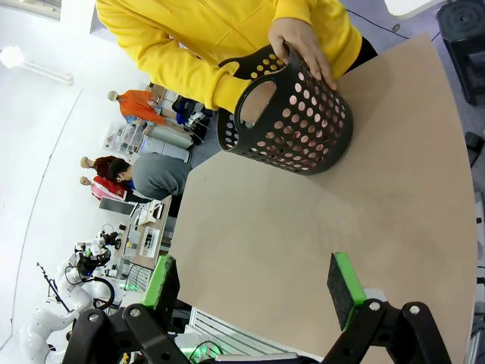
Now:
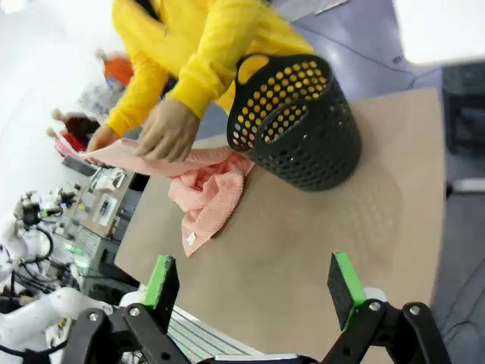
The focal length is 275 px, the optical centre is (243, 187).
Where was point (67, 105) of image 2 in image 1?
[94, 152]
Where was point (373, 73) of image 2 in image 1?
[378, 47]
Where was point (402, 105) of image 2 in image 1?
[396, 60]
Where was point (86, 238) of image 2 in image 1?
[137, 273]
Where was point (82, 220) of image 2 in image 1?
[131, 257]
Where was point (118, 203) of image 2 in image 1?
[161, 233]
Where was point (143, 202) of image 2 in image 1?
[178, 223]
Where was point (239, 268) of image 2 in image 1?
[272, 268]
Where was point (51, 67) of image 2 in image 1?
[71, 119]
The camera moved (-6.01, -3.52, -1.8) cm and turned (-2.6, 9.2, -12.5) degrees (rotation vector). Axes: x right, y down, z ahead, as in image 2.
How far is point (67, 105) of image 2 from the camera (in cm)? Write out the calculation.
Same point in image 1: (94, 152)
Lens distortion: too large to triangulate
Estimated depth ≈ 389.5 cm
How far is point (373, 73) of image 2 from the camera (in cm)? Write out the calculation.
Same point in image 1: (378, 47)
Lens distortion: too large to triangulate
Estimated depth ≈ 176.0 cm
